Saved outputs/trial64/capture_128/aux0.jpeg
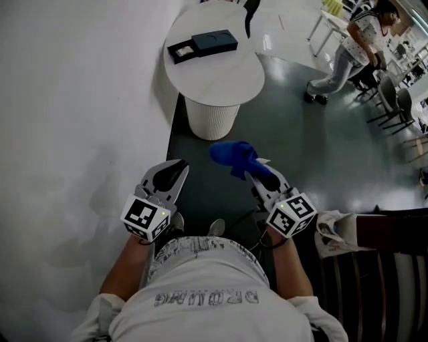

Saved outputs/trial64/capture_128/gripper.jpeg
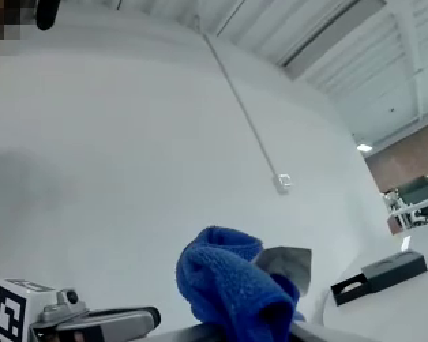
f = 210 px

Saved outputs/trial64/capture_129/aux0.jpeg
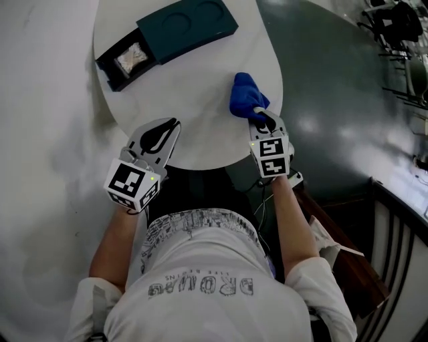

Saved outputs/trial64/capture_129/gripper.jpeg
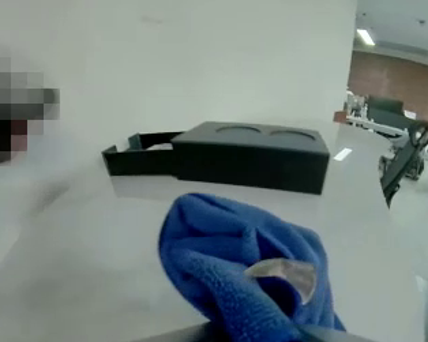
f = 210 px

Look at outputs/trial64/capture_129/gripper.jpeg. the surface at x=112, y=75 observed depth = 47.7 cm
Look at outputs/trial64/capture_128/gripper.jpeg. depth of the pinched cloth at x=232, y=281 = 7.9 cm
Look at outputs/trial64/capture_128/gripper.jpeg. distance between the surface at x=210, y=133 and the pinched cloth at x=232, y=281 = 84.4 cm
